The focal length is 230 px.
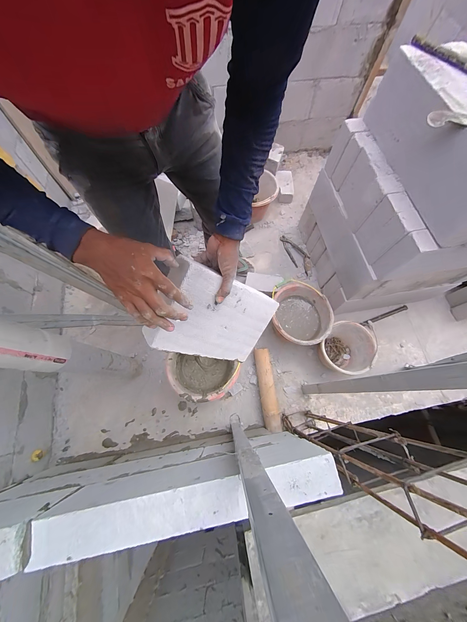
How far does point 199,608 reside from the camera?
1.171 metres

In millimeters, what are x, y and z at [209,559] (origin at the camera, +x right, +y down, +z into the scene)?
(-155, 1593, 1493)

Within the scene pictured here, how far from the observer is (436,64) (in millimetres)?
661

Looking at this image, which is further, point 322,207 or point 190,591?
point 190,591

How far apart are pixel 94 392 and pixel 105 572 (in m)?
0.895

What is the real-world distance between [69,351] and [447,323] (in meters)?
1.661

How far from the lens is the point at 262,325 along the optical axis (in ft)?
2.106

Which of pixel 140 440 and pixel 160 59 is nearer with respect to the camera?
pixel 160 59

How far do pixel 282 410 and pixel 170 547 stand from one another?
4.758 ft

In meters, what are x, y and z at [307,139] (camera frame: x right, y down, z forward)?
(0.515, -1.187, 1.614)

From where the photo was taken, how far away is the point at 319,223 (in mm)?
1191

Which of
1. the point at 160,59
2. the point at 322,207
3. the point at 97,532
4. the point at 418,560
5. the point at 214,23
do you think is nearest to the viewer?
the point at 214,23

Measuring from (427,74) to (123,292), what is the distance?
1.011 metres

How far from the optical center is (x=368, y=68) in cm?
129.5

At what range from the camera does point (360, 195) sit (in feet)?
2.865

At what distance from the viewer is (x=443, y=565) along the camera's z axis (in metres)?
0.741

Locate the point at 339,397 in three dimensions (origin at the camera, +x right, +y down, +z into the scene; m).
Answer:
(0.489, 0.400, 1.073)

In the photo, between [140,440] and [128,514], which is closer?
[128,514]

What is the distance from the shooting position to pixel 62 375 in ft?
3.405

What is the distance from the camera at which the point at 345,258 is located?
1010 mm

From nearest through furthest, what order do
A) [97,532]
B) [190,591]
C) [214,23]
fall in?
1. [214,23]
2. [97,532]
3. [190,591]

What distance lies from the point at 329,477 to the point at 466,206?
737 mm

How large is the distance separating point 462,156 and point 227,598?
205.2 cm
